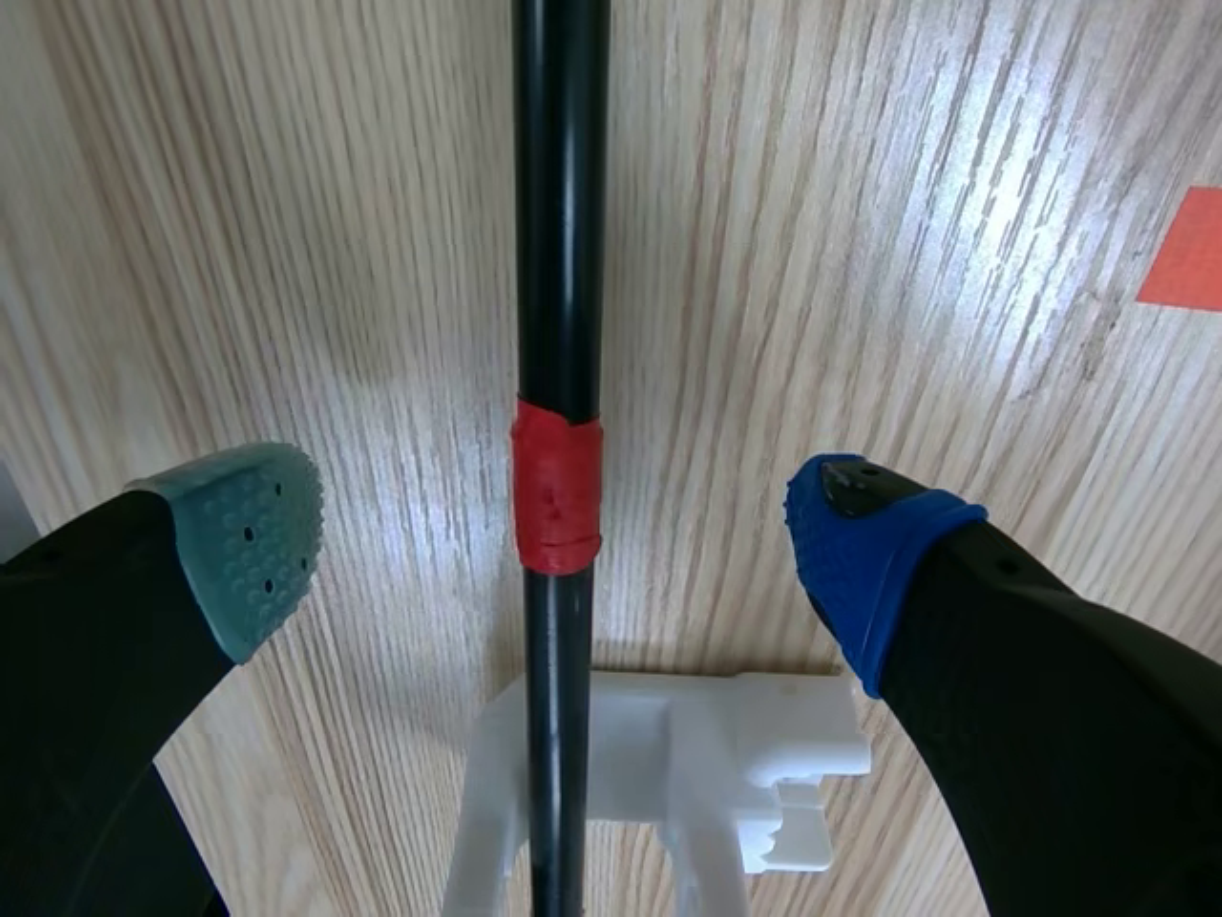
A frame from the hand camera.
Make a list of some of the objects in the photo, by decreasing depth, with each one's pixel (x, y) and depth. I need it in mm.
1. white plastic part: [728, 772]; 155 mm
2. red tape piece: [556, 465]; 109 mm
3. black rod: [560, 56]; 91 mm

